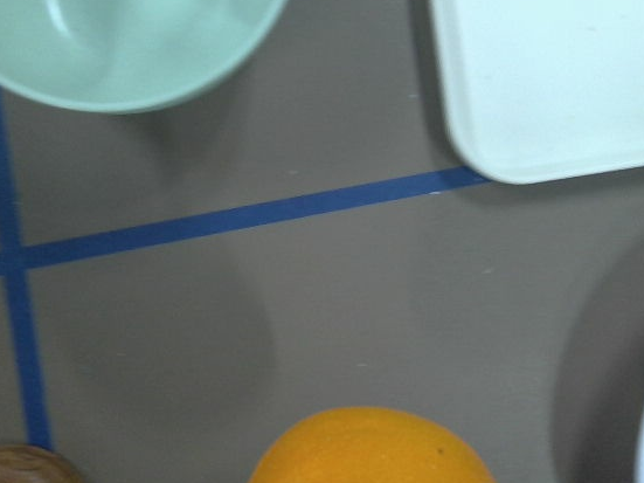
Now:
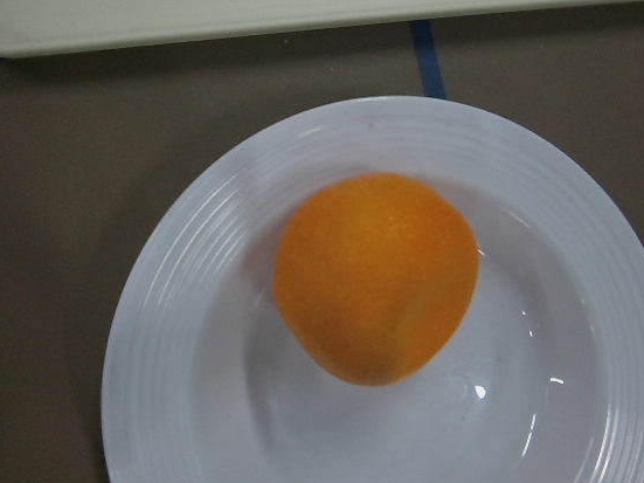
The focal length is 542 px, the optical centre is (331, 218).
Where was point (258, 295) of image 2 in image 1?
out of view
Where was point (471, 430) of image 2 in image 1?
out of view
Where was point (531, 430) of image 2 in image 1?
out of view
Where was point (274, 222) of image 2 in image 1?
out of view
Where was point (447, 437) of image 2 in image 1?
out of view
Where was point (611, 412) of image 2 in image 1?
out of view
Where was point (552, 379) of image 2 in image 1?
out of view
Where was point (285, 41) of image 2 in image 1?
out of view
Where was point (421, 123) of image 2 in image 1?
out of view
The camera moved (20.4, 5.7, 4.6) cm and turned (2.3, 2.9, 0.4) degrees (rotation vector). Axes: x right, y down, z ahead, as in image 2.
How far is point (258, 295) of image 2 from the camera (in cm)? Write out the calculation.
Match in image 1: out of view, so can't triangulate
Depth by eye ≈ 21.0 cm
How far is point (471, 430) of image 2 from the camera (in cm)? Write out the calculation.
Match in image 1: out of view, so can't triangulate
Depth by eye ≈ 22.8 cm
